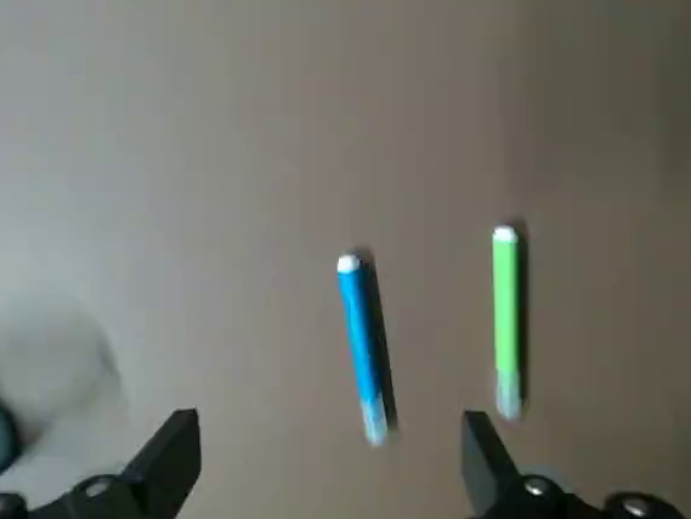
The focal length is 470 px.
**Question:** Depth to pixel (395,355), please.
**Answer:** The camera is 31.3 cm from pixel (395,355).

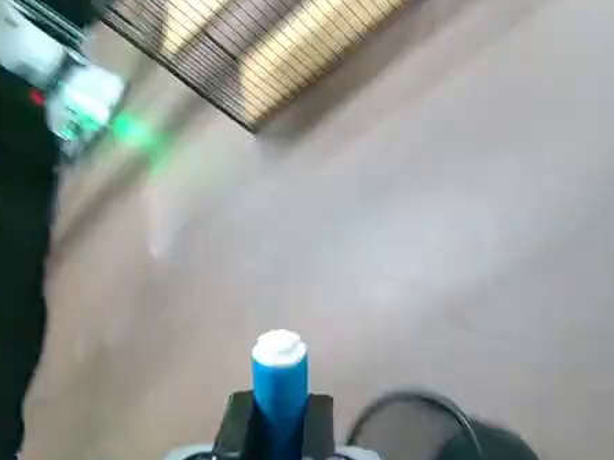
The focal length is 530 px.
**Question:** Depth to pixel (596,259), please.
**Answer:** The camera is 36.1 cm from pixel (596,259).

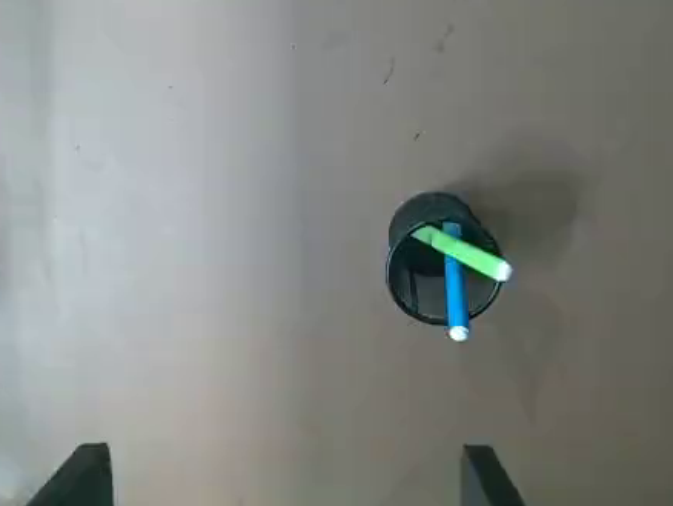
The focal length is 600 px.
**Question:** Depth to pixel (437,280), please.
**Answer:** The camera is 55.3 cm from pixel (437,280).

